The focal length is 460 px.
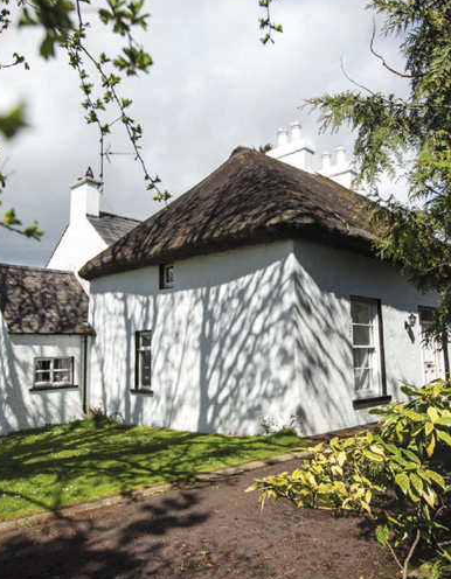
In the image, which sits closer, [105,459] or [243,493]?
[243,493]

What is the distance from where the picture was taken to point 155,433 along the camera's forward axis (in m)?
10.5

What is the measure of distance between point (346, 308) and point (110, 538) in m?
7.28

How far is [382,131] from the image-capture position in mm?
5799

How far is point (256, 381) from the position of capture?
928 centimetres

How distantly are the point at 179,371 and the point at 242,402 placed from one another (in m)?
2.11

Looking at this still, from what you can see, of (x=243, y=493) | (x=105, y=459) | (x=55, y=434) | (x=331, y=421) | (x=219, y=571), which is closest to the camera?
(x=219, y=571)

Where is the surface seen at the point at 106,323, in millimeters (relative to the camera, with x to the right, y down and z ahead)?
(-3511, 1029, 13494)

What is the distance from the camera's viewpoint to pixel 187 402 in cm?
1066

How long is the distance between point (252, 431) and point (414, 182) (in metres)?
5.79

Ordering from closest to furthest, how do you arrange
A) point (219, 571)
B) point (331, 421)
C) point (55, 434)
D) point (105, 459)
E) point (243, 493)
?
point (219, 571)
point (243, 493)
point (105, 459)
point (331, 421)
point (55, 434)

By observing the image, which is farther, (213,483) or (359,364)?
(359,364)

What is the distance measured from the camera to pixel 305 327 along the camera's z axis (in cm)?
906

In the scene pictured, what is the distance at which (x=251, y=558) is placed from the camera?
3774 millimetres

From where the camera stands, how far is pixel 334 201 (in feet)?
39.3

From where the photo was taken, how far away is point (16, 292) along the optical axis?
45.7ft

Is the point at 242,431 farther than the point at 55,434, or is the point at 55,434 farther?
the point at 55,434

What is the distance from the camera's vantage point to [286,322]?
893cm

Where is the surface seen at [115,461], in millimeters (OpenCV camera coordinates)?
(-1776, 2774, 7224)

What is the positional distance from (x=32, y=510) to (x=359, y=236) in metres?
7.74

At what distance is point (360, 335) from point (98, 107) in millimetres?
8468

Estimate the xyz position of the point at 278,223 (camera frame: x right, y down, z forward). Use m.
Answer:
(1.00, -1.23, 8.63)

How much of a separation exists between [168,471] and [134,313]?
645cm
